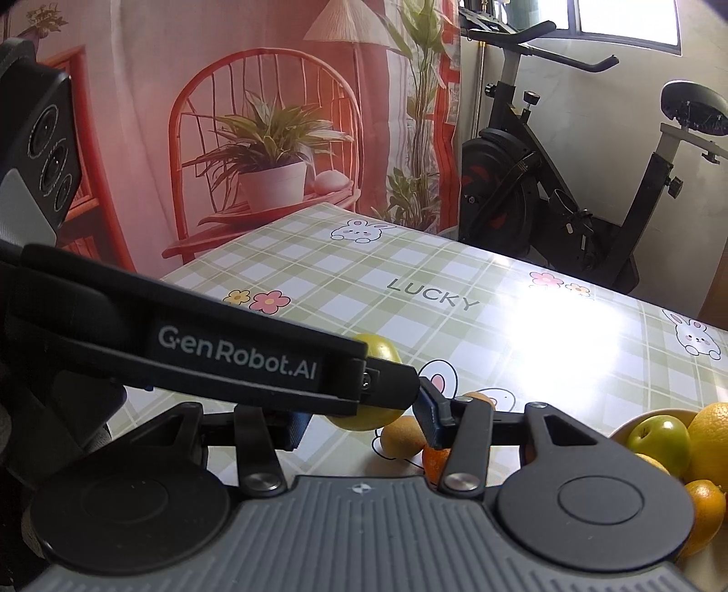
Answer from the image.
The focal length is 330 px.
camera-to-bowl at (637, 421) distance = 5.8 inches.
camera-to-point (111, 515) distance = 1.5 inches.
camera-to-point (604, 415) distance = 7.4 inches.
